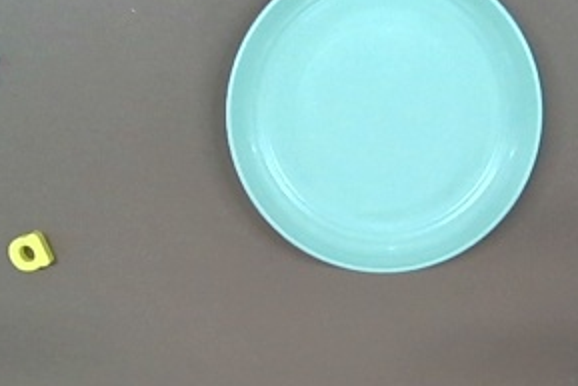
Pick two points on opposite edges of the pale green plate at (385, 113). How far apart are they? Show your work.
Physical size ~ 19.9 cm
Opposite edges: (227, 113), (543, 113)
Apparent size = 543 - 227 = 316 px
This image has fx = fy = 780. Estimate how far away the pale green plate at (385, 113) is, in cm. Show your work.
Depth = focal length * physical size / apparent size = 780 * 19.9 / 316 = 49.1 cm
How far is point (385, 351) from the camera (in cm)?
56.3
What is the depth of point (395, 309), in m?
0.553
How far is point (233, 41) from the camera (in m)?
0.494
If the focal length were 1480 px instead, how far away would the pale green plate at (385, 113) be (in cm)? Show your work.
Depth = focal length * physical size / apparent size = 1480 * 19.9 / 316 = 93.2 cm
